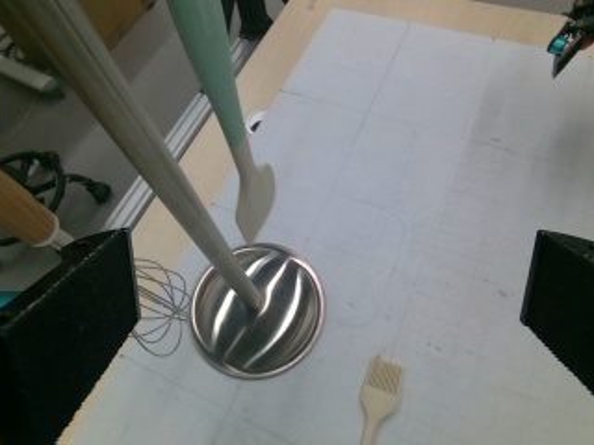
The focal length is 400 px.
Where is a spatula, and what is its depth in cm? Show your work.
Pixel: (381, 388)
Opposite edges: (360, 398), (395, 404)
Span in pixels = sqrt((395 - 360)^2 + (404 - 398)^2) = 36 px
True span ≈ 3.3 cm
Distance = focal length * true span / span in pixels = 400 * 3.3 / 36 = 36.7 cm
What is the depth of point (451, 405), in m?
0.372
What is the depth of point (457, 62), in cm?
56.8
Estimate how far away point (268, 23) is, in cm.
154.5
